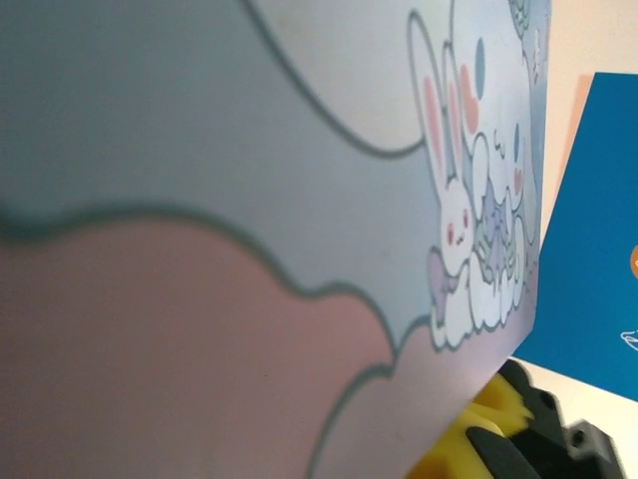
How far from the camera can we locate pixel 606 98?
0.518 metres

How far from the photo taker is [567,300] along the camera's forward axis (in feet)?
1.815

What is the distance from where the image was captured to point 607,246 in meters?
0.528

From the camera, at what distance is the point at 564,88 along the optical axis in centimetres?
53.7

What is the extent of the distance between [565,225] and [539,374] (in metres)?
0.224

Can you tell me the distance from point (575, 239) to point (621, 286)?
8.3 cm

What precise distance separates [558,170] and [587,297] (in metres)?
0.183

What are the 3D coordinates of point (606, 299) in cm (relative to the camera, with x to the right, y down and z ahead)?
(39.4, 8.3, 53.2)

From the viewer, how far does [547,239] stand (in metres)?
0.560

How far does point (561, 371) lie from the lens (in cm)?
56.3

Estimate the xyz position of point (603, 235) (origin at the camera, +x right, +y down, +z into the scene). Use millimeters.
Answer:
(387, -5, 528)

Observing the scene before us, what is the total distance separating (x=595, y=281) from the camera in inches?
21.11

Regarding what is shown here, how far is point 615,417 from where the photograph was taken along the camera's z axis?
1.753ft

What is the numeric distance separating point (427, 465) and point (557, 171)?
1.958 ft
